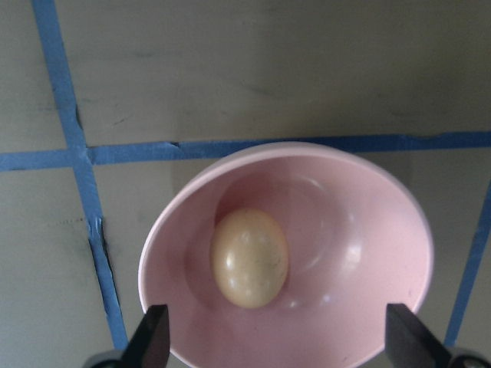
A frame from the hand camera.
Seen from the camera, the egg lies at a depth of 7 inches.
